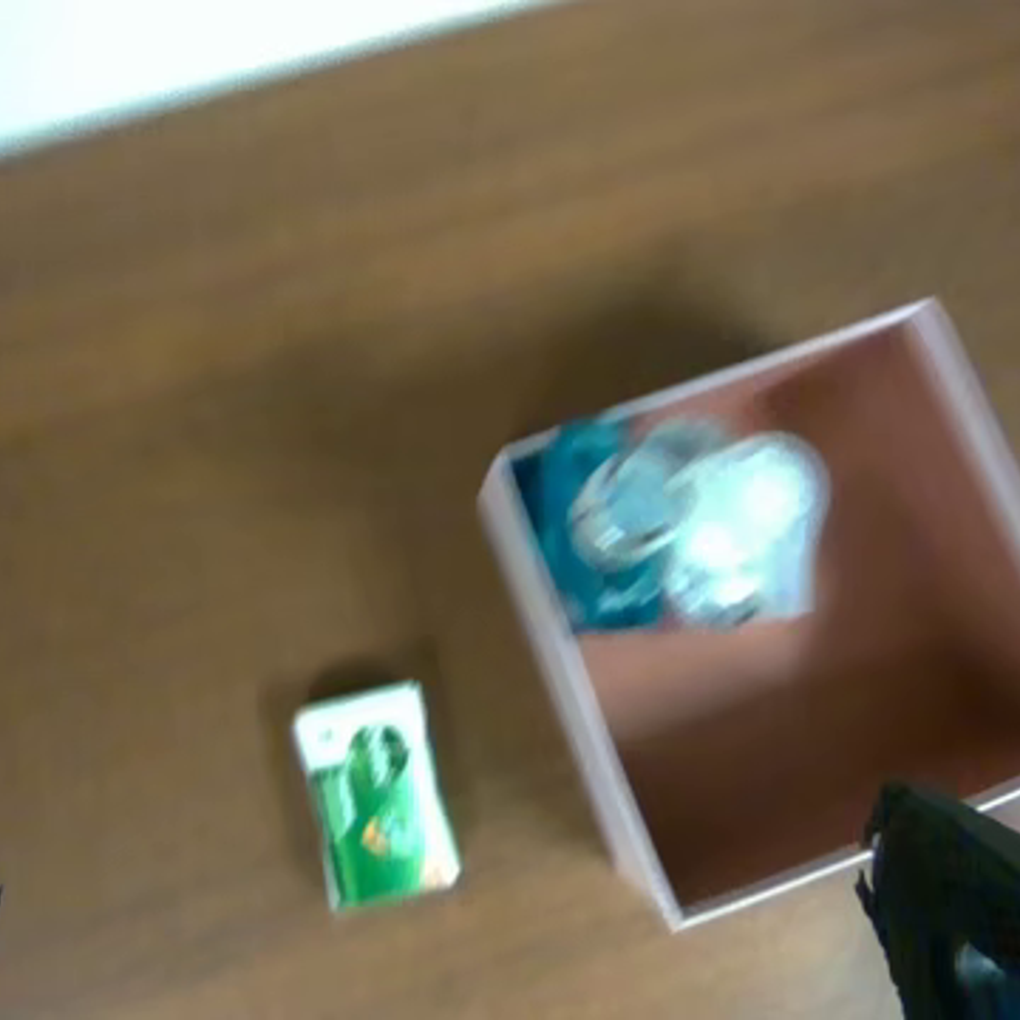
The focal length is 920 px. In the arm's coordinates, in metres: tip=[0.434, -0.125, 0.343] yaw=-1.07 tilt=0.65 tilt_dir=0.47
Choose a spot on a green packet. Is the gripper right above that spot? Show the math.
Green packet: pixel (364, 738)
Where the gripper would land: (422, 728)
Error right in the image ≈ -0.026 m
Error up in the image ≈ -0.004 m
Image right, in the arm's axes = (cos(yaw), sin(yaw)) = (cos(-1.07), sin(-1.07)) = (0.480, -0.877)
Image up, in the arm's axes = (-sin(yaw), cos(yaw)) = (0.877, 0.480)
Move = error right · image right + error up · image up = -0.026 · (0.480, -0.877) + (-0.004) · (0.877, 0.480) = (-0.016, 0.021) m
Target = tip + move = (0.434, -0.125) + (-0.016, 0.021) = (0.418, -0.104) m
Length of the move = √((-0.016)² + 0.021²) = 0.026 m
Lined up (within 0.02 m)? 0.026 ≥ 0.02, so no
